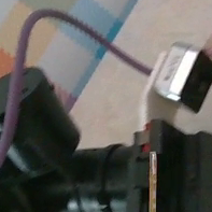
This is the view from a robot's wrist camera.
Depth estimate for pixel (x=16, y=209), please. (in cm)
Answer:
32
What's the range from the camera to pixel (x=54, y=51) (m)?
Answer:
0.79
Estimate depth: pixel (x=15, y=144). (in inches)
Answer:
11
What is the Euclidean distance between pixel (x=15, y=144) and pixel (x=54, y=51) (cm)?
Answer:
53
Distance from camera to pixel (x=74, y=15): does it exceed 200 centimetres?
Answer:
no
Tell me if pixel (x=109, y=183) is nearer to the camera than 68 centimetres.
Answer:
yes
